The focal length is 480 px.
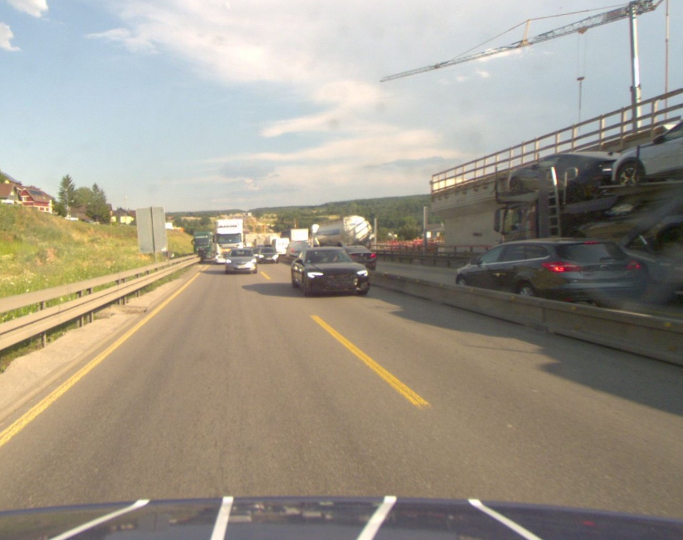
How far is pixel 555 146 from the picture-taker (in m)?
25.8

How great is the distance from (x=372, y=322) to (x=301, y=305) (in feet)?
11.6

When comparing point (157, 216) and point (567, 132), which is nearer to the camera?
point (157, 216)

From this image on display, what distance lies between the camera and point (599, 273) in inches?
367

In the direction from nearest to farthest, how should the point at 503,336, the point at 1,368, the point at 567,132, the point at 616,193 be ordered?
1. the point at 1,368
2. the point at 503,336
3. the point at 616,193
4. the point at 567,132

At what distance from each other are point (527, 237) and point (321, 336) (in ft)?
30.9

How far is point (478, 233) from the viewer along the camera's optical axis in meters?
36.1

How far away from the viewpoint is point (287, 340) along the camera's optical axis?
8.44m

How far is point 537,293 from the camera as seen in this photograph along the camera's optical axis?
1029 cm

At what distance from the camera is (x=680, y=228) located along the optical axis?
37.5 ft

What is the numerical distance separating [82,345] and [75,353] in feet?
2.05

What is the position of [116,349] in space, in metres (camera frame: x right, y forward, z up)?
(-3.84, 7.52, -1.37)

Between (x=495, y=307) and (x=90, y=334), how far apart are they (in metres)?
7.84

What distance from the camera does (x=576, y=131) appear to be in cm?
2429

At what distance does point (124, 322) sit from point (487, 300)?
25.0ft

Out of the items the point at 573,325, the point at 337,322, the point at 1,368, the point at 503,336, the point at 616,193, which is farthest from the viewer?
the point at 616,193

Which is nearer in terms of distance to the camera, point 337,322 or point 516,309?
point 516,309

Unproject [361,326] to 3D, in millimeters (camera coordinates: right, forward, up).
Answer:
(254, 9877, -1106)

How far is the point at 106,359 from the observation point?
6.79 metres

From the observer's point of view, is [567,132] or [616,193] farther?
[567,132]

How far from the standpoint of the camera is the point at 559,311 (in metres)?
8.38

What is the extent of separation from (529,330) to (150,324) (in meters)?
7.30

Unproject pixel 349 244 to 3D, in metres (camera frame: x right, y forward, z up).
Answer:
(0.07, 39.84, 2.03)
